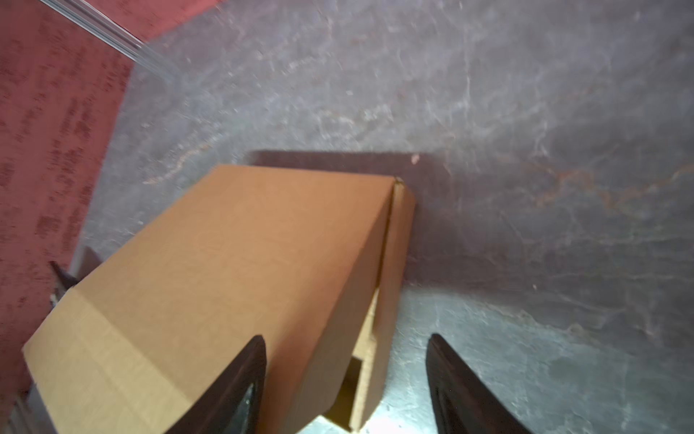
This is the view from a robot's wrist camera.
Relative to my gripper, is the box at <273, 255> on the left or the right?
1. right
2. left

2

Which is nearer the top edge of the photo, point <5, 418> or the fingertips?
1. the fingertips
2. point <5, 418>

1

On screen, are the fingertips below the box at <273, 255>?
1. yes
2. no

1

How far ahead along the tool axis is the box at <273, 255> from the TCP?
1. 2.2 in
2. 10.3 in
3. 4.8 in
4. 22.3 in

1

